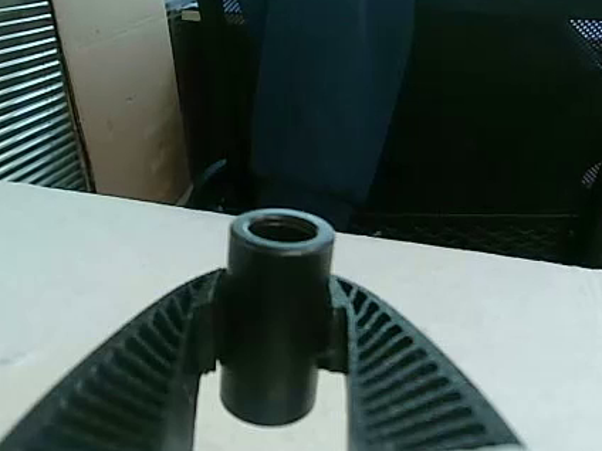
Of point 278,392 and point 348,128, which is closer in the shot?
point 278,392

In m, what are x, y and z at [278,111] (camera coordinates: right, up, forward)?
(-0.024, 0.125, 0.695)

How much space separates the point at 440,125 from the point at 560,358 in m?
0.413

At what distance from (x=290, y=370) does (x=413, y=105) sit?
612 mm

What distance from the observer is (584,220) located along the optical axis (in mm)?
801

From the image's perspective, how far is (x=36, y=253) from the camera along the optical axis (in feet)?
1.400

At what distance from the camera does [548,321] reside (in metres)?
0.383

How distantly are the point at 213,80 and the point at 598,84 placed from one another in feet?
1.415

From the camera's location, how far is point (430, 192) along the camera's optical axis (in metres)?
0.785

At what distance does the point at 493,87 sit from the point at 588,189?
198mm

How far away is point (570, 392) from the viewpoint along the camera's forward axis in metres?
0.330

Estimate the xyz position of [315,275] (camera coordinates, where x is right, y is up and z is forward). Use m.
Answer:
(0.003, -0.010, 0.126)

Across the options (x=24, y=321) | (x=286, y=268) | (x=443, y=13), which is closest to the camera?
(x=286, y=268)

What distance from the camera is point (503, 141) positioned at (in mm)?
736

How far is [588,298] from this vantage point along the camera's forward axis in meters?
0.406

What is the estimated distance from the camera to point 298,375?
0.434ft

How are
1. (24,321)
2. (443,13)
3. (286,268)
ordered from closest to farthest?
(286,268) → (24,321) → (443,13)

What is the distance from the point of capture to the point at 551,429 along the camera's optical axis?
1.012 feet

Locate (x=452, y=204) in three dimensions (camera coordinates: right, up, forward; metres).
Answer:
(0.188, 0.026, 0.796)

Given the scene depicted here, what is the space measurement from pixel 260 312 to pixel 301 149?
587 mm

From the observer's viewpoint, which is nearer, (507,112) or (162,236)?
(162,236)

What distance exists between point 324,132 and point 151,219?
0.270 meters

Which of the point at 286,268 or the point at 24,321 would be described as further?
the point at 24,321
